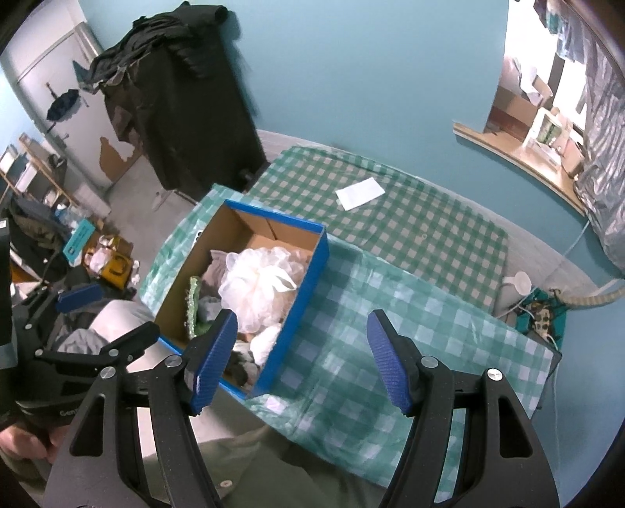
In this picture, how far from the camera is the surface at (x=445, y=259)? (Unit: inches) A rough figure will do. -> 31
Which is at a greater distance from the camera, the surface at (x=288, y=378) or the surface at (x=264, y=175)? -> surface at (x=264, y=175)
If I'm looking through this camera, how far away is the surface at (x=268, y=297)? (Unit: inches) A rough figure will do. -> 14
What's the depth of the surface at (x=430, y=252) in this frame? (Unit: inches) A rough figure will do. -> 32
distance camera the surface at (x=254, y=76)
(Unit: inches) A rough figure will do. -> 35
